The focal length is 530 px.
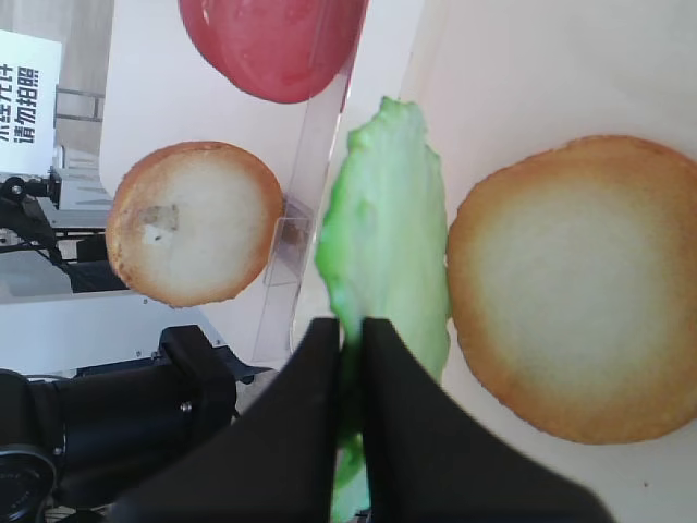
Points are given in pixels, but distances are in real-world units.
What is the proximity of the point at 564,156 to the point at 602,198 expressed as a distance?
0.019 m

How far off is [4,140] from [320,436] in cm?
302.8

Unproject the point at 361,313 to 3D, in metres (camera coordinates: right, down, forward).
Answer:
(0.002, 0.016, 0.124)

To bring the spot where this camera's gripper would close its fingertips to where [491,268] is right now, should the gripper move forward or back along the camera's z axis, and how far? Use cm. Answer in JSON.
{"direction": "forward", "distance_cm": 6.8}

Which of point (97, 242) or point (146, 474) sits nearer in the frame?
point (146, 474)

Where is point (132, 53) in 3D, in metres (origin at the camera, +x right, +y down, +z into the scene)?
(-0.225, -0.196, 0.550)

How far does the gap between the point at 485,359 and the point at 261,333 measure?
19.7 centimetres

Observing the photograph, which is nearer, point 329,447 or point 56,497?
point 329,447

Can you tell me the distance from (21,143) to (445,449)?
10.035 ft

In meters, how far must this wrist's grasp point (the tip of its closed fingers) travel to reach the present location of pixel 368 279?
0.018

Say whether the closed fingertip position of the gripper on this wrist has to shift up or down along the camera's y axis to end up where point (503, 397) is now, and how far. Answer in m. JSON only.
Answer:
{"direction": "down", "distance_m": 0.028}

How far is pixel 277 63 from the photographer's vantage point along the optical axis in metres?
0.240

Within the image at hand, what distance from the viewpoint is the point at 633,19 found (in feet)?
0.542

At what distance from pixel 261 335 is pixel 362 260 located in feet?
0.803

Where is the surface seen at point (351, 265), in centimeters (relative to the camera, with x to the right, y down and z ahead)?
(0.0, 0.5, 12.2)

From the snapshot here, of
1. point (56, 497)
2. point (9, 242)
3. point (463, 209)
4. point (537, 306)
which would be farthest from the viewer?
point (9, 242)

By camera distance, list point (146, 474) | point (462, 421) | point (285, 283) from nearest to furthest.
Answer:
point (462, 421) → point (285, 283) → point (146, 474)

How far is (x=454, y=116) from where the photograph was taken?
219 millimetres

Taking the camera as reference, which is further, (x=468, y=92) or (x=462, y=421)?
(x=468, y=92)

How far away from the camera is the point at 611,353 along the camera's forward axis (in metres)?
0.160

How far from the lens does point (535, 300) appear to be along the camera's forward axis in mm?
178

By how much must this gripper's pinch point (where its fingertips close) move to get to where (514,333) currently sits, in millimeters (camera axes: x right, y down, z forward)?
(57, 6, 62)

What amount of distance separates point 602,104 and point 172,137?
0.388m

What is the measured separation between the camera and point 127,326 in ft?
3.149

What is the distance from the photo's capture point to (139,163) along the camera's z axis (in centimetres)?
26.5

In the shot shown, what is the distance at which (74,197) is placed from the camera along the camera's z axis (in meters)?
1.158

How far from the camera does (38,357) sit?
0.872 m
